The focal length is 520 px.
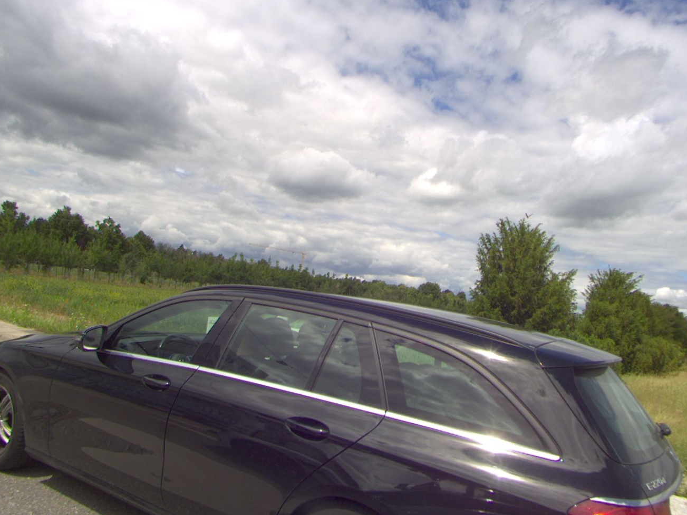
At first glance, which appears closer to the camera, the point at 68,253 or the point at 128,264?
the point at 68,253

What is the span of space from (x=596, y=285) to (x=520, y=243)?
16.1 metres

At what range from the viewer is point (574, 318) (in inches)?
736

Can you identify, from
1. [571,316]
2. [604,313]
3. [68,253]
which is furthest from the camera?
[68,253]

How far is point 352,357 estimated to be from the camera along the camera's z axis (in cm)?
365

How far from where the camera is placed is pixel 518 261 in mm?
15670

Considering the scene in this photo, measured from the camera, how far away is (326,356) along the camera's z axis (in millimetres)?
3617

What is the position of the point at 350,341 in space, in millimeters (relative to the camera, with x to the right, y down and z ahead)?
(35, 395, 2524)

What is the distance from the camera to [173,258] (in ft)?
213

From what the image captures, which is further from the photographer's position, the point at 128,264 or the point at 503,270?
the point at 128,264

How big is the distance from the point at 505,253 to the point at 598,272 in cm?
1619

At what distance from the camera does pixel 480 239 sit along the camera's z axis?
1641 cm

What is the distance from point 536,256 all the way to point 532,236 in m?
0.72

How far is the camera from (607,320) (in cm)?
2567

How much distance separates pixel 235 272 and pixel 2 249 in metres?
30.2

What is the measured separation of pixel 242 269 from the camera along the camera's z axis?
2913 inches

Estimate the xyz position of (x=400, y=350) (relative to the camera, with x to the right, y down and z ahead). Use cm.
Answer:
(25, 40, 229)

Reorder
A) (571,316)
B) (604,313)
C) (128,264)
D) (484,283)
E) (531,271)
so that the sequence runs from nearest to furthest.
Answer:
(531,271), (484,283), (571,316), (604,313), (128,264)

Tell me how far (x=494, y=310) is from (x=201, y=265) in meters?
61.6

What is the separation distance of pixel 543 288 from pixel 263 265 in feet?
209

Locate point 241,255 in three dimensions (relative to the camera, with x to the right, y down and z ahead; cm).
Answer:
(-1516, -17, 7792)

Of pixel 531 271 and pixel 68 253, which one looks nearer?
pixel 531 271

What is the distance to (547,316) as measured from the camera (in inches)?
592
